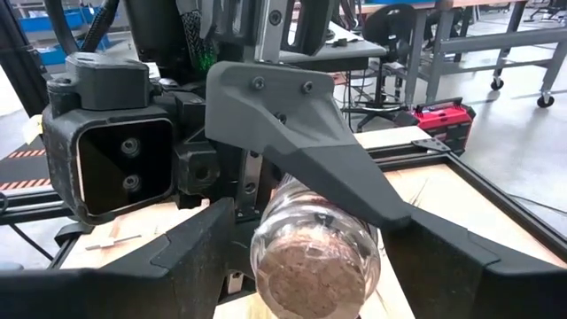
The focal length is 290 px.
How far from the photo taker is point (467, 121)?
6.277ft

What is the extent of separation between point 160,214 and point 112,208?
1.470 feet

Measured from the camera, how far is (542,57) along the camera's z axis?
281.1 cm

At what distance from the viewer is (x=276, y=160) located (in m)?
0.10

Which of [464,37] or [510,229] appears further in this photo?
[464,37]

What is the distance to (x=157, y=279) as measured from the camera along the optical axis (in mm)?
52

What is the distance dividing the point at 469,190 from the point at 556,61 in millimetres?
3192

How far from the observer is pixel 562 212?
158.7 centimetres

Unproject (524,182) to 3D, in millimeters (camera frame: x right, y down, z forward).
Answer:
(1561, 143, 1820)

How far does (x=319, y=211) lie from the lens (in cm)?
8.7

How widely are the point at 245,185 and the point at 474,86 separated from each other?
410.0cm

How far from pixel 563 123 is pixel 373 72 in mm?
1658

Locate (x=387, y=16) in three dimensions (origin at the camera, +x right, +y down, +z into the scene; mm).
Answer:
(798, -1079, 2137)

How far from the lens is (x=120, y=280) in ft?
0.14

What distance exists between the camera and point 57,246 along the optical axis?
0.51 m

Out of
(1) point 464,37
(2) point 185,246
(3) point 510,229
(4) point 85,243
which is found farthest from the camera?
(1) point 464,37

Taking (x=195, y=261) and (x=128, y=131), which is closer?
(x=195, y=261)

